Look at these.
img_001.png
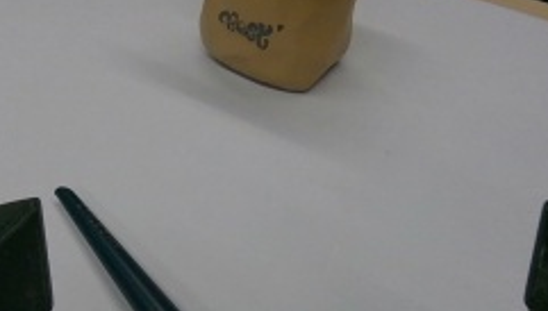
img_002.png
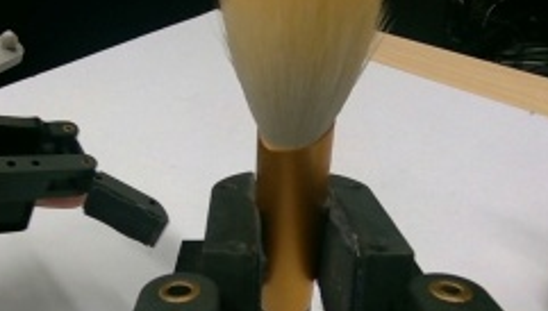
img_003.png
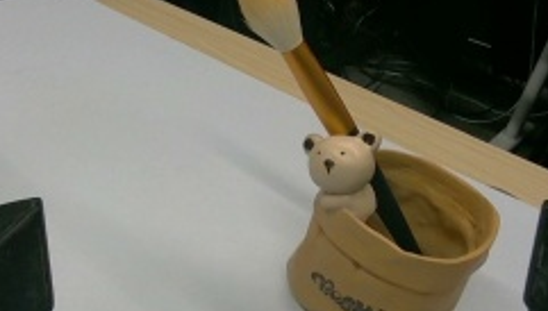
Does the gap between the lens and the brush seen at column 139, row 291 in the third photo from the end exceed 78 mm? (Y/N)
Y

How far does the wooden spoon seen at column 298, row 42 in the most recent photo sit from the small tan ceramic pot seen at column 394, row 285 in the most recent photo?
Looks like 108 mm.

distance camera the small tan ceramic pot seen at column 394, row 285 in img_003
About 205 mm.

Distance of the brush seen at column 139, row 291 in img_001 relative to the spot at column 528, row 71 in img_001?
267 mm

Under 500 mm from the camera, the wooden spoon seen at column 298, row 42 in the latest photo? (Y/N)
Y

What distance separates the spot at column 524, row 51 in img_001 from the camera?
I'd estimate 330 mm.

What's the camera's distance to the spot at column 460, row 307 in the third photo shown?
It's roughly 271 mm from the lens.

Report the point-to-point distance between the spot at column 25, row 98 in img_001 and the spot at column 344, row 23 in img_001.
Around 169 mm, point to point.

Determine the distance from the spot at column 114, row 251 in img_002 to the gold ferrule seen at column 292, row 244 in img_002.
My estimate is 228 mm.

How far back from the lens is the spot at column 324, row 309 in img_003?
It's roughly 239 mm from the lens.

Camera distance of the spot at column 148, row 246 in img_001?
It's about 191 mm away.

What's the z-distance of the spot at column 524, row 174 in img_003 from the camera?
About 420 mm.

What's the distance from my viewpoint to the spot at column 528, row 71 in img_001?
That's 312 mm.

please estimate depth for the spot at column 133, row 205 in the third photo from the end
206 mm or so.

